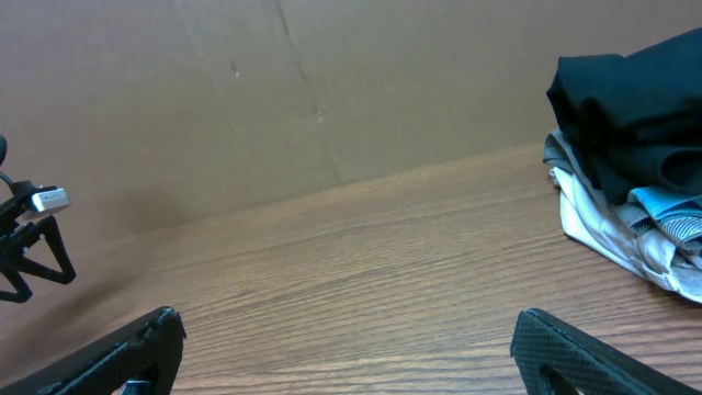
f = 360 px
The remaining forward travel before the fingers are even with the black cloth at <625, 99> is 183 mm.
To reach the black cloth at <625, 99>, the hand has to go right.
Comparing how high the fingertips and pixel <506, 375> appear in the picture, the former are higher.
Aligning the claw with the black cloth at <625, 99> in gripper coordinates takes 194 mm to the right and 30 mm up.
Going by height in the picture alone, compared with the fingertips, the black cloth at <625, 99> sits higher.
